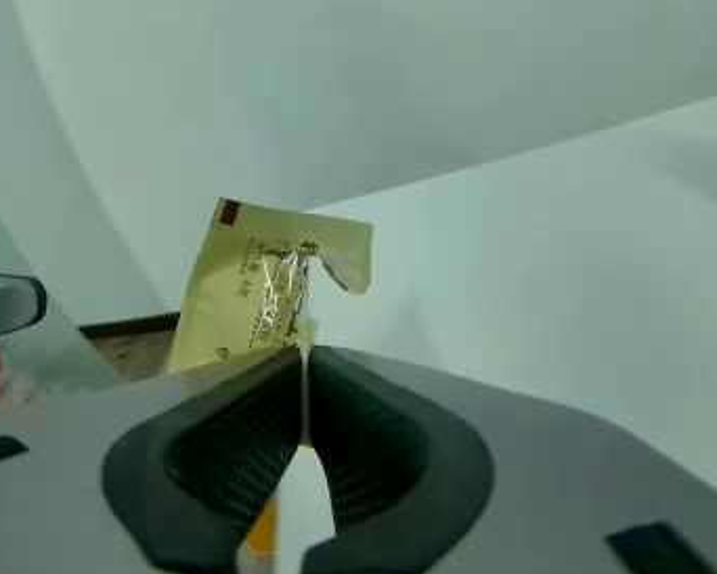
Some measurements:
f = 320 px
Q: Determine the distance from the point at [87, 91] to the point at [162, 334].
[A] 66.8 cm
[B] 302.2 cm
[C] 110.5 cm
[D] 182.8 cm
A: C
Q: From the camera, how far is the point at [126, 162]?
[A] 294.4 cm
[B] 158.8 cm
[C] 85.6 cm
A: C
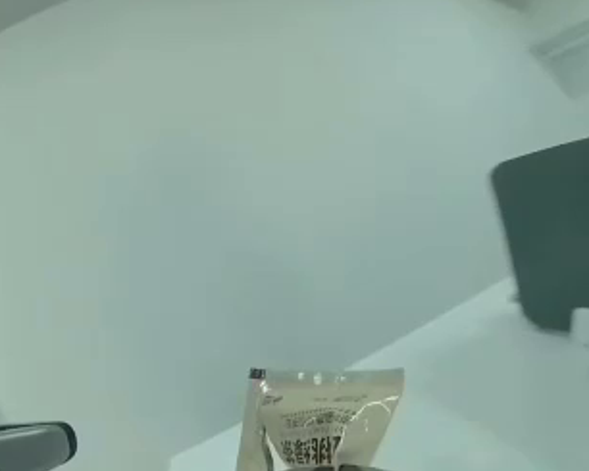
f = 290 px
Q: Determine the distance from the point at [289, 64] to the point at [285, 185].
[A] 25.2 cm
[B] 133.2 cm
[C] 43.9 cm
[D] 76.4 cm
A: A
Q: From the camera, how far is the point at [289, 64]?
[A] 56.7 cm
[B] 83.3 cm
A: A
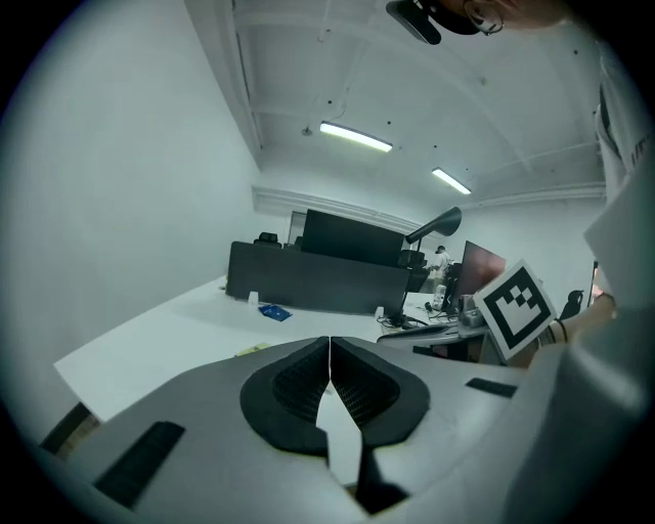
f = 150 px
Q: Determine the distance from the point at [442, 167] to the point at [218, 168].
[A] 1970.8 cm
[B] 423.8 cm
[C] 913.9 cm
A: B
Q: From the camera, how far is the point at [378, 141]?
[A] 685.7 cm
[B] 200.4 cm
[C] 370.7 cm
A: B
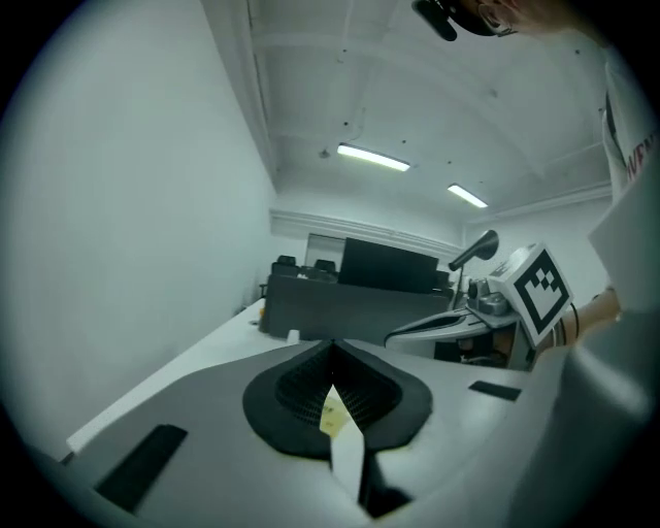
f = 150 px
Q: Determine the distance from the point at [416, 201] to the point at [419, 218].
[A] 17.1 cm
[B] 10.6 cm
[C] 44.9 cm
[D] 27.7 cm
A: C
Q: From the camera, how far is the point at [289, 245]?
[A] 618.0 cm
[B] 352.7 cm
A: B
